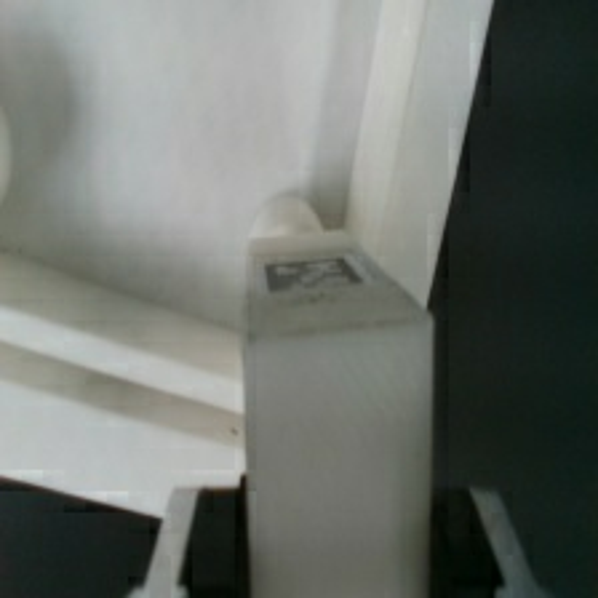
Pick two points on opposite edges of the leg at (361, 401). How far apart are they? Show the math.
True span ≈ 3.0 cm
Opposite edges: (246, 401), (431, 401)
Apparent span = 431 − 246 = 185 px
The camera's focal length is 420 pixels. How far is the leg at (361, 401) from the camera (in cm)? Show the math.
Distance = focal length × true span ÷ apparent span = 420 × 3.0 ÷ 185 = 6.8 cm
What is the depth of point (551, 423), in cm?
19.7
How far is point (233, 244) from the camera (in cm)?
15.9
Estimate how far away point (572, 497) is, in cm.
20.8
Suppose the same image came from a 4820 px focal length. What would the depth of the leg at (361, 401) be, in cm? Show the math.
Distance = focal length × true span ÷ apparent span = 4820 × 3.0 ÷ 185 = 78.2 cm
